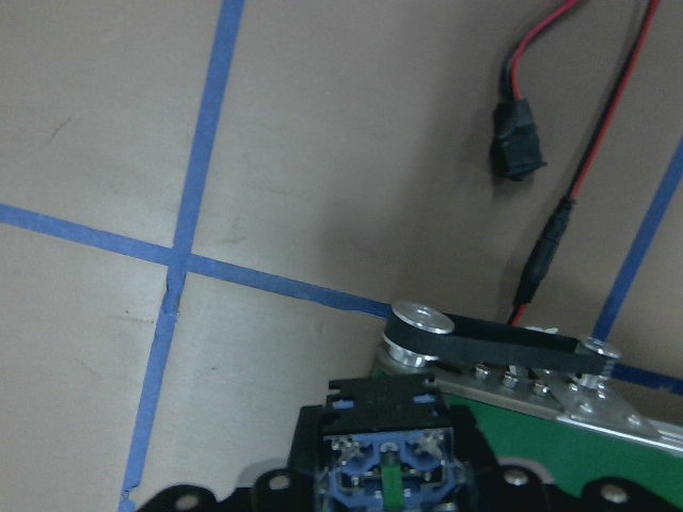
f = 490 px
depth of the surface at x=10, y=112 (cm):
24
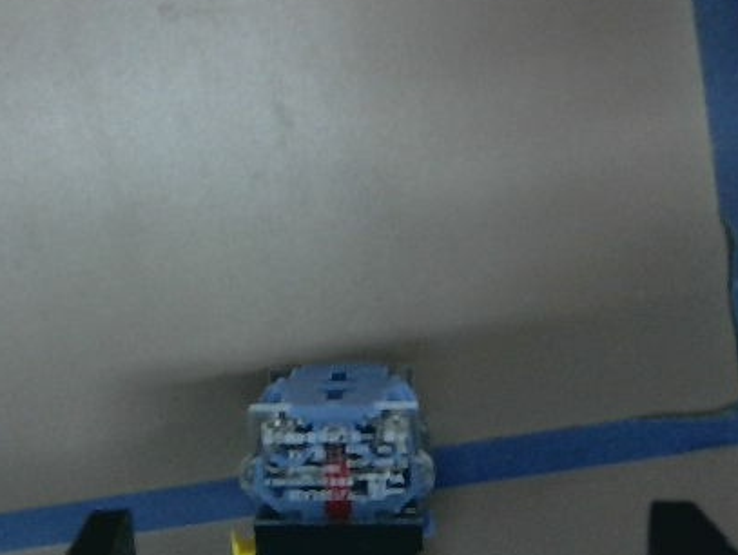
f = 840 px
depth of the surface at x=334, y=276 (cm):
18
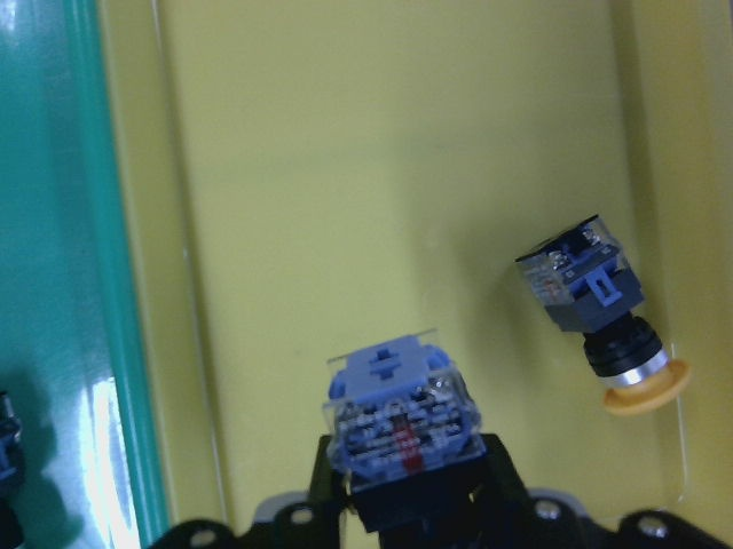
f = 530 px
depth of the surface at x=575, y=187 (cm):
24
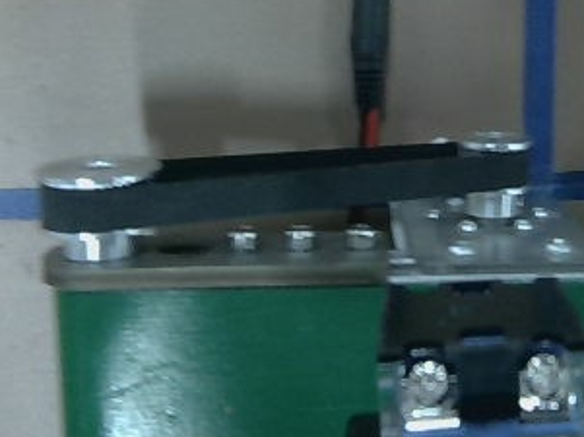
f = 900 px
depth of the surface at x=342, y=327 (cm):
22
